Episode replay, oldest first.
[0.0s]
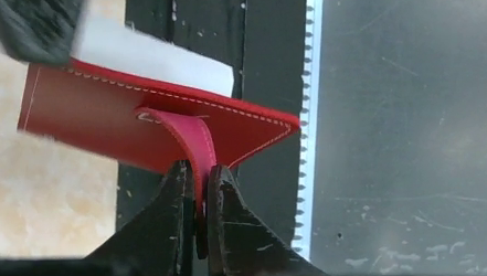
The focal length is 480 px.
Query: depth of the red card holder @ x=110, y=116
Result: About 18.2 cm.
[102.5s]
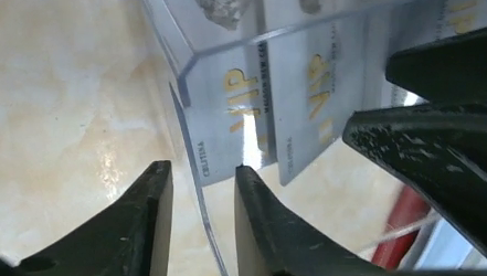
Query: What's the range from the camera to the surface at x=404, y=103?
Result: About 19.9 cm.
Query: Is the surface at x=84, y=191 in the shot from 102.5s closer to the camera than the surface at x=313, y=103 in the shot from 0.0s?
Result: Yes.
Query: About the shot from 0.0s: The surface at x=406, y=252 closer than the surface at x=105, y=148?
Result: No.
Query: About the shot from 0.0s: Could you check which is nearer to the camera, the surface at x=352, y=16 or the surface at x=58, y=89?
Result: The surface at x=58, y=89.
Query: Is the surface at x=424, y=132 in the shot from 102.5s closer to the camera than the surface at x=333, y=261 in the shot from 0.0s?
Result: Yes.
